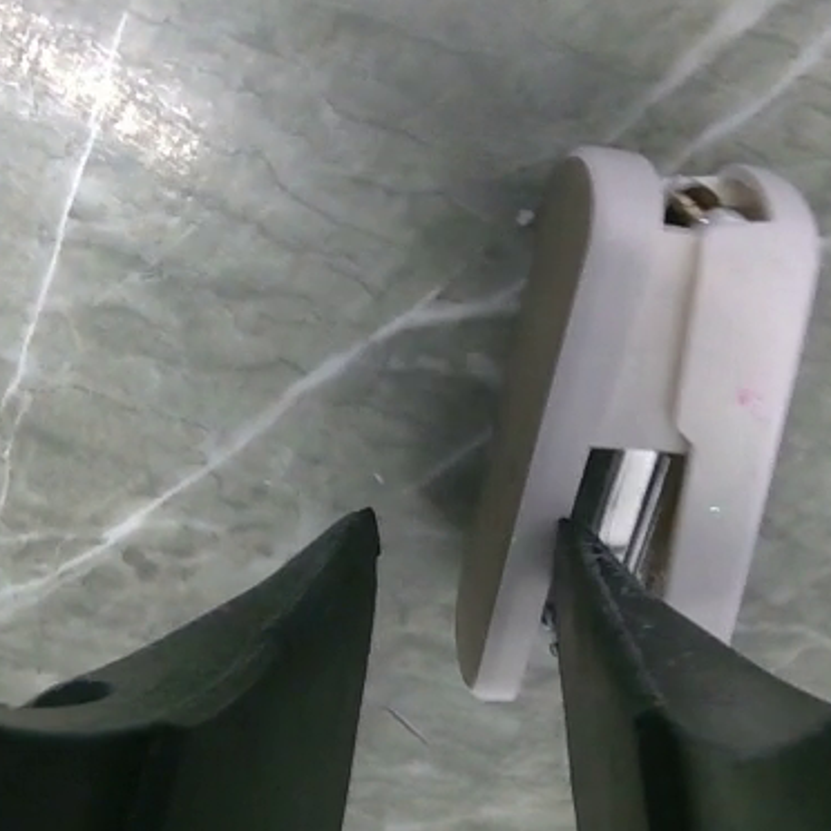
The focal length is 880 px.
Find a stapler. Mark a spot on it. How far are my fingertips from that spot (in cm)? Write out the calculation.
Where the fingertips would meet: pixel (464, 534), depth ~ 14.9 cm
Stapler: pixel (660, 340), depth ~ 13.1 cm
Ahead = object depth - fingertip depth = 13.1 - 14.9 = -1.8 cm
Right of the fingertips ~ 3.0 cm
Down from the fingertips ~ -3.1 cm
Total distance = sqrt(ahead**2 + right**2 + down**2) = sqrt((-1.8)**2 + 3.0**2 + (-3.1)**2) = 4.7 cm
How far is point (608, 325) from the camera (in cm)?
12.8
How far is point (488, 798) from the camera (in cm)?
22.8
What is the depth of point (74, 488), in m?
0.162
